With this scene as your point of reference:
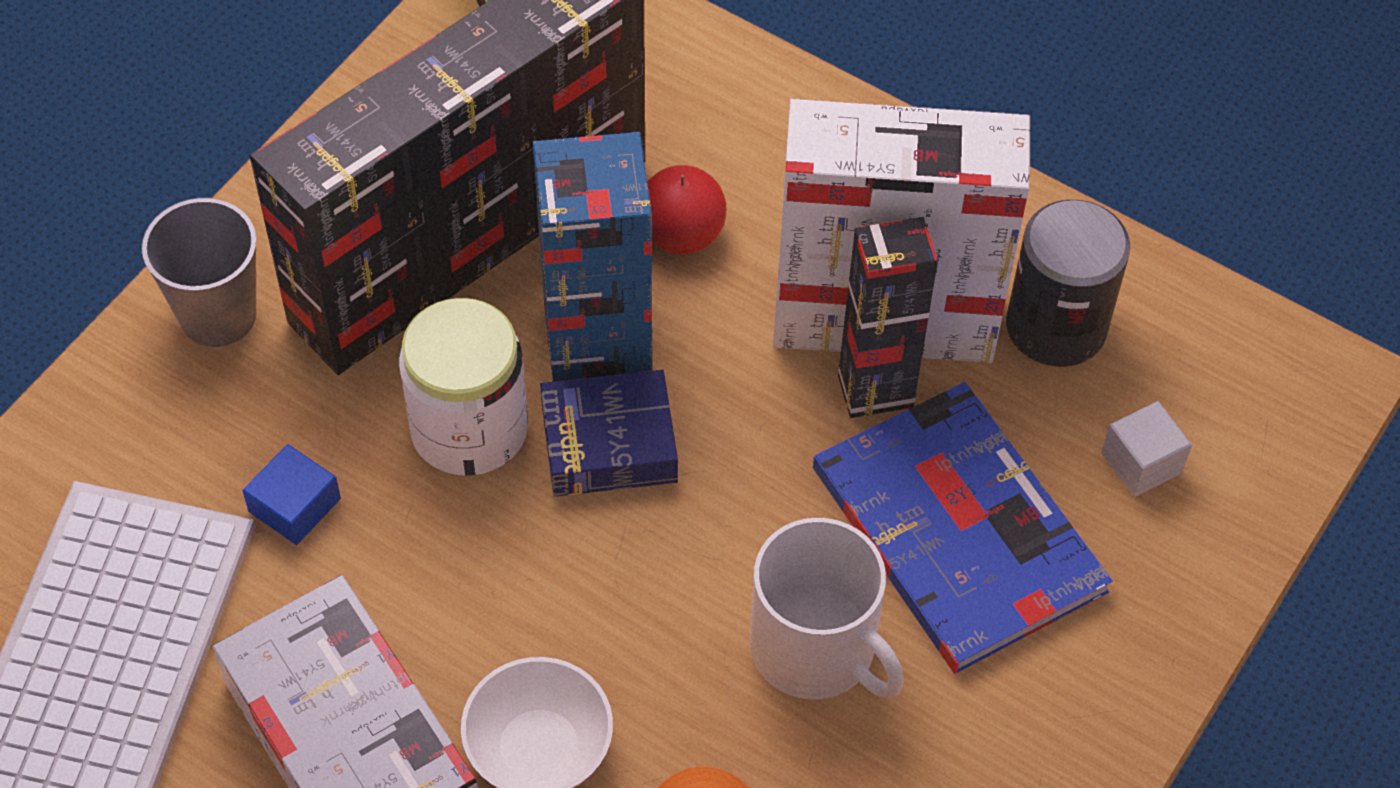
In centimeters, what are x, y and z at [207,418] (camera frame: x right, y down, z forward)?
(-34.9, 1.7, 174.6)

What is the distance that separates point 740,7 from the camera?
9.681 feet

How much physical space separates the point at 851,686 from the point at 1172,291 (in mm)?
407

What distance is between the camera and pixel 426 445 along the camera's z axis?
5.580ft

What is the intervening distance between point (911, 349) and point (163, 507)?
524 mm

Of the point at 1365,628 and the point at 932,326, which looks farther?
the point at 1365,628

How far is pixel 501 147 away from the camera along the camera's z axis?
1.71 m

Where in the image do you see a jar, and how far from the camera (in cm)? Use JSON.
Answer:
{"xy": [464, 386], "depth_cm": 163.3}

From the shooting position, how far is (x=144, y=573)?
65.34 inches

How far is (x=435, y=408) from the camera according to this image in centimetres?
164.8

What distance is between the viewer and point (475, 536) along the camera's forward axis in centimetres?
169.8

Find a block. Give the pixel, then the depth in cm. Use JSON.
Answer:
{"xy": [292, 494], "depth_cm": 167.7}

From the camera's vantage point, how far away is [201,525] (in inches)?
66.14

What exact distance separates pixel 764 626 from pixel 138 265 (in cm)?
136.0

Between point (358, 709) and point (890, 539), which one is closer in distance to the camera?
point (358, 709)

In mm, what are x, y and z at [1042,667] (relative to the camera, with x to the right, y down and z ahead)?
(229, 183, 1651)

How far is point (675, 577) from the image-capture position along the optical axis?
1683 millimetres

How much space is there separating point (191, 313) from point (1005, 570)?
0.59m

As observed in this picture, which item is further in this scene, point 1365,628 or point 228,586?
point 1365,628
